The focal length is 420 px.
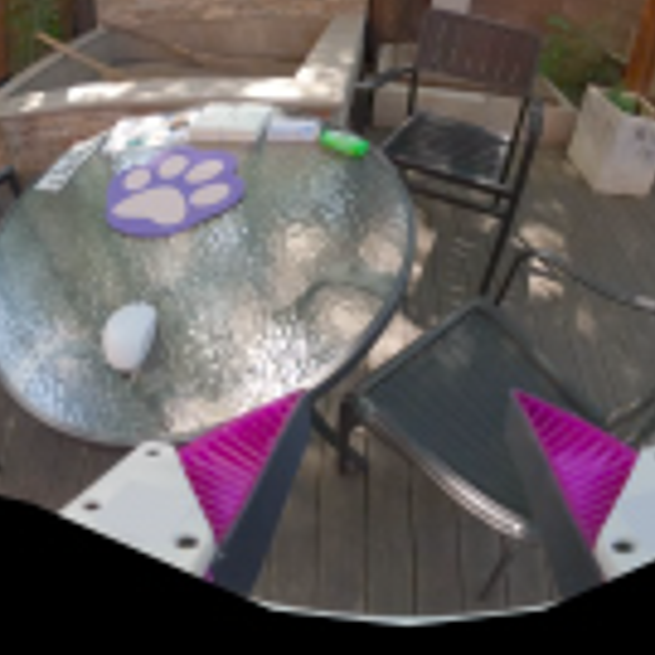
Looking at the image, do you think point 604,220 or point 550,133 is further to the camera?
point 550,133

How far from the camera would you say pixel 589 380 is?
1235mm

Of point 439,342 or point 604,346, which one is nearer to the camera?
point 439,342

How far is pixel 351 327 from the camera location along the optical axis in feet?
1.643

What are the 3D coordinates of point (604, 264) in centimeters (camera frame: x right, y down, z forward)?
(121.4, -23.7, 158.1)

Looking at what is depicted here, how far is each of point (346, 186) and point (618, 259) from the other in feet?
5.188

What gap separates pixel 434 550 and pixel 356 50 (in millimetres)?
2370

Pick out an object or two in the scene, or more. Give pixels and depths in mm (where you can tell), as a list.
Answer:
- white mouse [128,337]: 447 mm
- round glass table [157,308]

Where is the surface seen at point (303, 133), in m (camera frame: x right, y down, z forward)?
(-0.057, -0.369, 0.763)

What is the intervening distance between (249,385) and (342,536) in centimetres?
72.3

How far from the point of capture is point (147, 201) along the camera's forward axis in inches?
25.46

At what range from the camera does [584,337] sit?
134.5 centimetres

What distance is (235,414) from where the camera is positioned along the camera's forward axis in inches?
16.97

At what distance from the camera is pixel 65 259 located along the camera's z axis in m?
0.568

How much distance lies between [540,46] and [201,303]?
1452 mm

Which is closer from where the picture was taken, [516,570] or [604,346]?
[516,570]

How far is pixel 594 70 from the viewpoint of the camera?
2.410 meters

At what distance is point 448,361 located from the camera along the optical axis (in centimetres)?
82.6
